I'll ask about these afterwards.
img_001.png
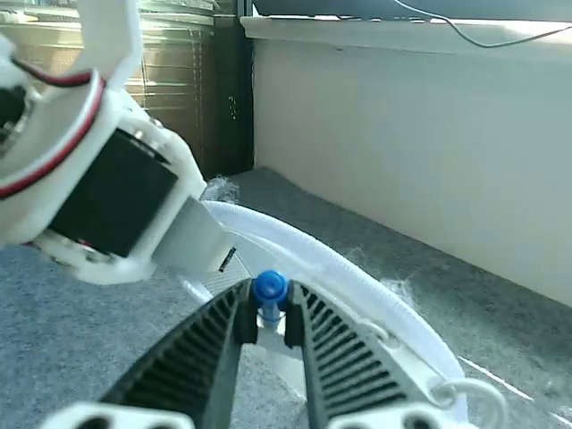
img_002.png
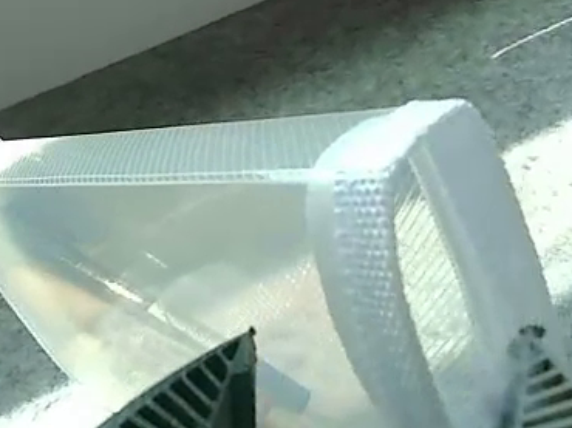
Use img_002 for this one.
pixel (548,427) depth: 9.7 cm
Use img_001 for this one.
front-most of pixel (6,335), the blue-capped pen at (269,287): the blue-capped pen at (269,287)
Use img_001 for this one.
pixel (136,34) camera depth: 10.7 cm
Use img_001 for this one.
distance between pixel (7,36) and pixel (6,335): 40.5 cm
